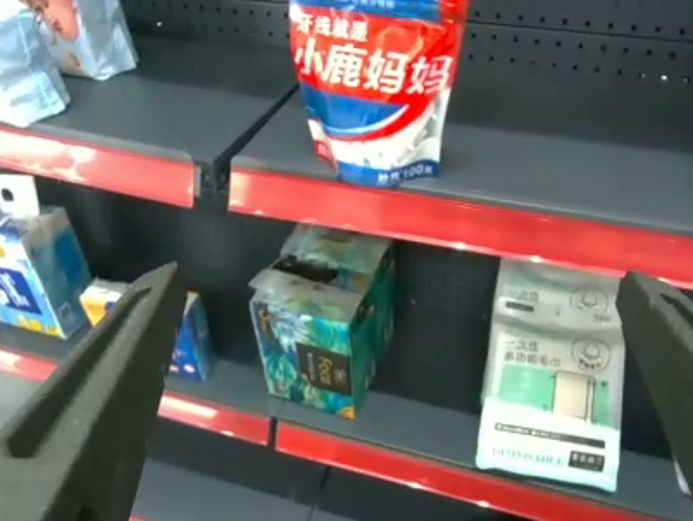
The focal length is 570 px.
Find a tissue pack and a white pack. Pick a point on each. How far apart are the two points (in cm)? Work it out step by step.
Tissue pack: at (21, 251), depth ≈ 75.2 cm
White pack: at (554, 383), depth ≈ 71.3 cm
Gap in the image plane ≈ 71.6 cm
Depth gap = 75.2 - 71.3 = 3.9 cm
Total distance = sqrt(gap in the image plane^2 + depth gap^2) = sqrt(71.6^2 + 3.9^2) = 71.7 cm
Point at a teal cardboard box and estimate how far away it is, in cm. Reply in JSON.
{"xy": [323, 297], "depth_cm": 65.9}
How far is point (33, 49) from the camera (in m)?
0.531
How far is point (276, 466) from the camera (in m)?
1.076
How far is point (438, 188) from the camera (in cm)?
47.6
